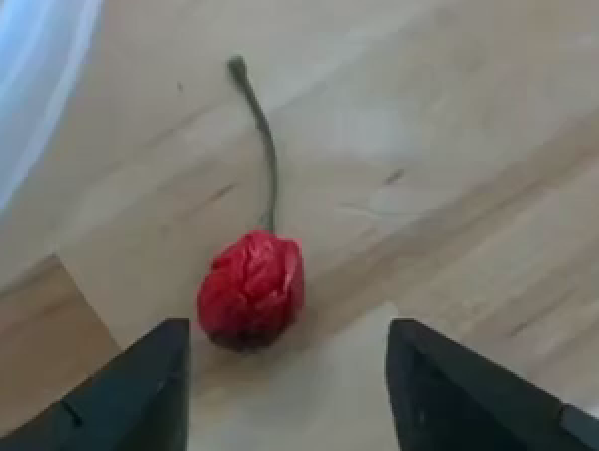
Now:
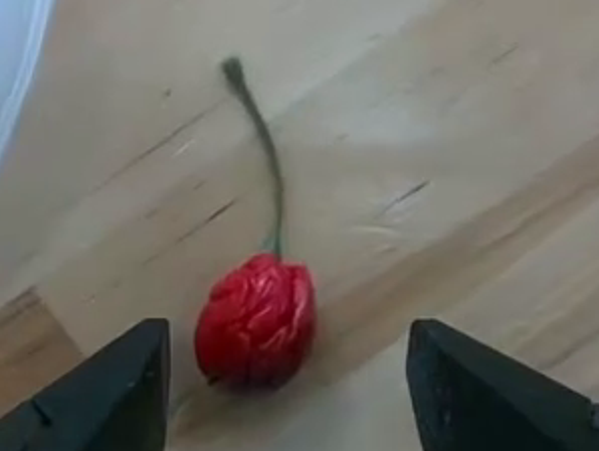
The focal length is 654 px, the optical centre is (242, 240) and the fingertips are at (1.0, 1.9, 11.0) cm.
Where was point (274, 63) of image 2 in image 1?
[276, 62]
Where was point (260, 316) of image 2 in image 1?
[255, 280]
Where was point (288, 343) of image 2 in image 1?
[280, 304]
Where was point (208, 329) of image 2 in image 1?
[209, 294]
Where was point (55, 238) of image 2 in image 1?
[77, 210]
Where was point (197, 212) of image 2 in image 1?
[204, 191]
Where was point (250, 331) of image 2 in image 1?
[246, 293]
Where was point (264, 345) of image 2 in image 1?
[259, 305]
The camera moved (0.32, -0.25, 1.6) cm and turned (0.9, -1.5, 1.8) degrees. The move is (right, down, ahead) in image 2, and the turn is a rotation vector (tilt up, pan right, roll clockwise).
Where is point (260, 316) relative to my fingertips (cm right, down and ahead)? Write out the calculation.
In image 1: (255, 280)
Lens distortion: small
With the camera's turn undone = (255, 280) rotated by (-0.9, 1.5, -1.8) degrees = (274, 290)
Shift in y = 290 - 316 = -26 px
Pixels from centre = 290 - 240 = 50 px
Depth = (focal length * move down - pixels from centre * move ahead) / shift = (654 * (-0.25) - 50 * 1.6) / (-26) = (-163.5 - 80) / (-26) = -243.5 / (-26) = 9.4 cm
Right of the camera = (x - centre x) * depth / focal length = (260 - 242) * 9.4 / 654 = 0.3 cm
Down from the camera = (y - centre y) * depth / focal length = (316 - 240) * 9.4 / 654 = 1.1 cm
Offset = (right, down, depth) - fingertips = (0.3, 1.1, 9.4) - (1.0, 1.9, 11.0) = (-0.7, -0.8, -1.6) cm
Between the fingers? maybe
